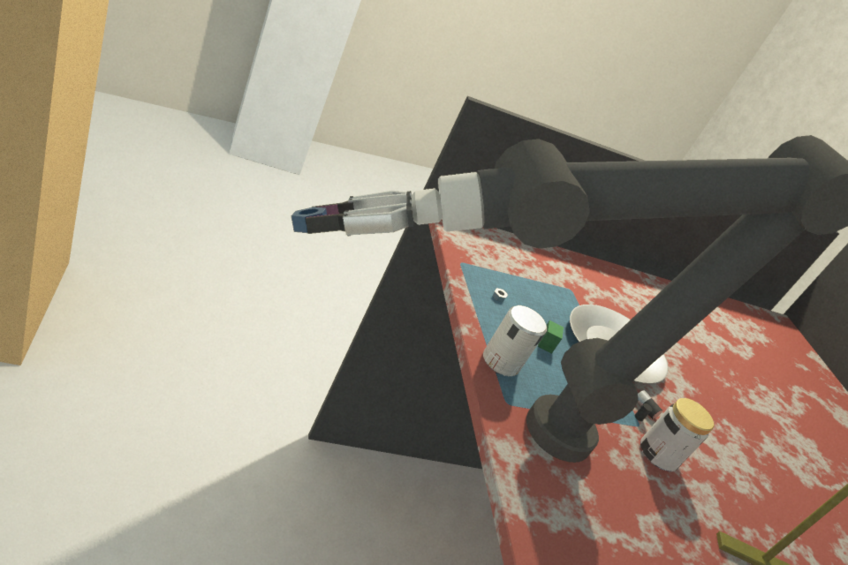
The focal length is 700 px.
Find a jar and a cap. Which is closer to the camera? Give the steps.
Jar: at (677, 434), depth ≈ 117.4 cm
Cap: at (643, 412), depth ≈ 129.4 cm
Comparison: 117.4 < 129.4
Closer to the camera: jar
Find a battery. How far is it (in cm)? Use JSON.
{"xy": [651, 403], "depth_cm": 132.3}
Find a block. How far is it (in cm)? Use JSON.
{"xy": [551, 337], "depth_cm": 134.4}
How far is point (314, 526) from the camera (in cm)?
195.4
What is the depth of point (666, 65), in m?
4.08
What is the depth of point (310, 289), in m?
2.77
